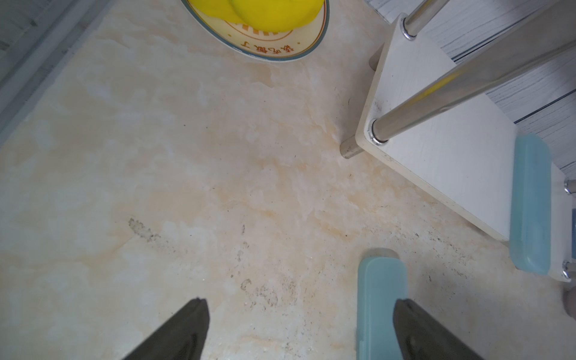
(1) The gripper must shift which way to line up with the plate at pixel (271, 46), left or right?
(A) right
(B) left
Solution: (B) left
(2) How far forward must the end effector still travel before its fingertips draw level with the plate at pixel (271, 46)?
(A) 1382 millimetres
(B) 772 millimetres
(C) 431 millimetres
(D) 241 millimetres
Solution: (D) 241 millimetres
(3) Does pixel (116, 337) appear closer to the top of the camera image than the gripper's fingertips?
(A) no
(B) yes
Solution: (A) no
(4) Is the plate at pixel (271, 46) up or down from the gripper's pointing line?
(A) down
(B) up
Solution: (B) up
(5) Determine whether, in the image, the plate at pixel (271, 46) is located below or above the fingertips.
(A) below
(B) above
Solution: (B) above
